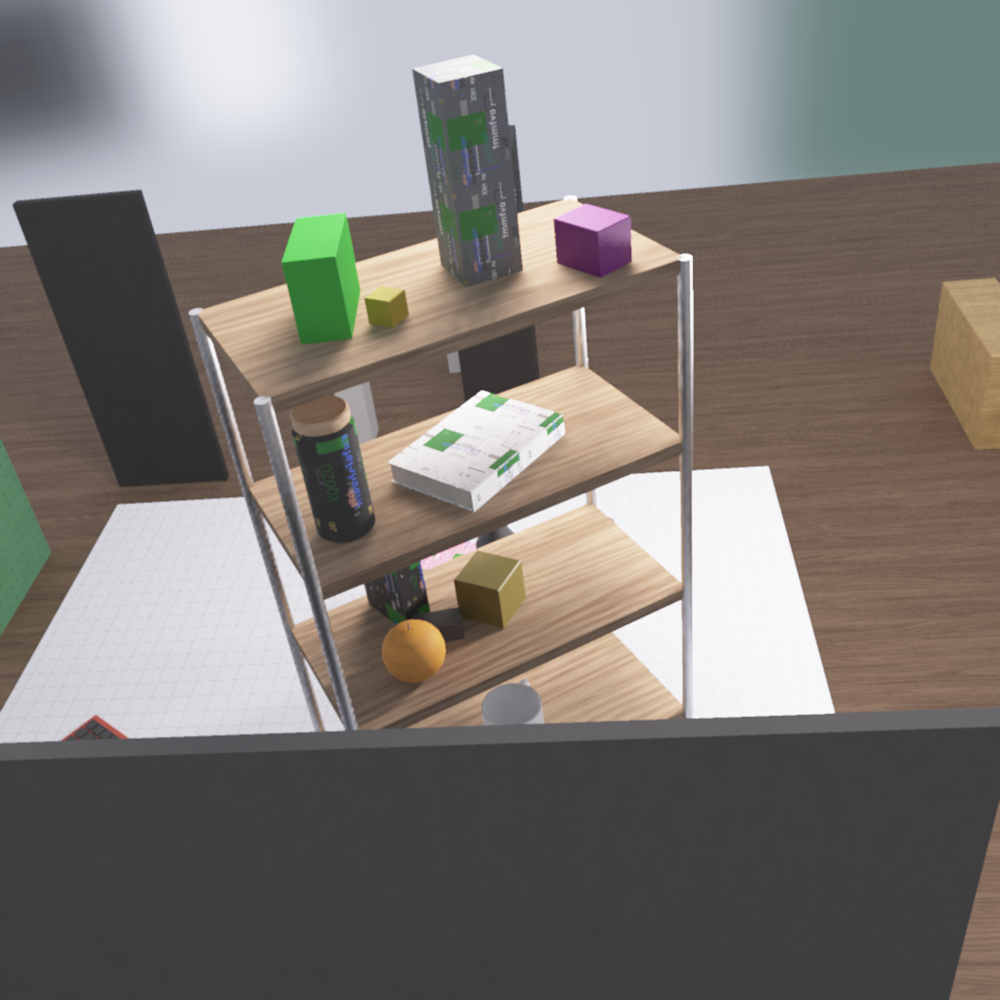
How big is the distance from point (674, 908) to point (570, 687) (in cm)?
58.9

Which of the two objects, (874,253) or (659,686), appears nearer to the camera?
(659,686)

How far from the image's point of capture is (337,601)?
71.59 inches

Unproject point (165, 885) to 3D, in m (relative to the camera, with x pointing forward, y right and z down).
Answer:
(1.019, -0.315, 0.363)

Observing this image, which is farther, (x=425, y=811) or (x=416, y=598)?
(x=416, y=598)

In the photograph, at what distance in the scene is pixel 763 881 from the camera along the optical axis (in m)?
0.97

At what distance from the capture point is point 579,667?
160.8 centimetres

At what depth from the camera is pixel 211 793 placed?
93.5 cm

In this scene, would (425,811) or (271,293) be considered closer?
(425,811)

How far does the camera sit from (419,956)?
106.9cm

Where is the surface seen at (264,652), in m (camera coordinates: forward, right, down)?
(1.735, -0.378, 0.245)

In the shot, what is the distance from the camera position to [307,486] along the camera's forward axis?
1.13 metres

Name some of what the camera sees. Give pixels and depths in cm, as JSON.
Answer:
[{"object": "cube", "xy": [386, 306], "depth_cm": 105.0}, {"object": "box", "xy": [322, 278], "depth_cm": 101.5}]

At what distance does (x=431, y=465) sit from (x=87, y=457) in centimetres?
328.2

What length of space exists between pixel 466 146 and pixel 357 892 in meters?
0.72

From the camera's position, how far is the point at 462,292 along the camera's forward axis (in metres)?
1.11

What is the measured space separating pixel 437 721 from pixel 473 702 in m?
0.06

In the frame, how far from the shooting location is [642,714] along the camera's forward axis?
1.52 m
